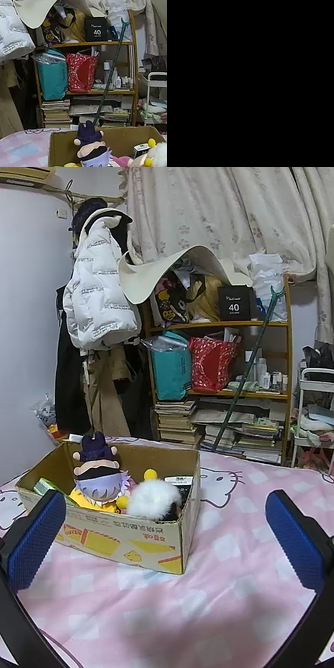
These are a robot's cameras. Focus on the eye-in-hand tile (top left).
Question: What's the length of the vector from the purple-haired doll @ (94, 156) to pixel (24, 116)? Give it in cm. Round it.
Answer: About 98 cm, straight-line.

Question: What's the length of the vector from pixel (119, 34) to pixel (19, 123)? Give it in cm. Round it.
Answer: About 91 cm, straight-line.

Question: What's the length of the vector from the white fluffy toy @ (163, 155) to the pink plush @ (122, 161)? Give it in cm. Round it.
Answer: About 11 cm, straight-line.

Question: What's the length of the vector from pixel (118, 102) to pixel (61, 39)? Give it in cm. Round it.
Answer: About 59 cm, straight-line.

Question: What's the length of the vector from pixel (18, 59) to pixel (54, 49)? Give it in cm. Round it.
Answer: About 31 cm, straight-line.

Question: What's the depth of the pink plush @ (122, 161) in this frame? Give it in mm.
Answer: Depth: 332 mm.

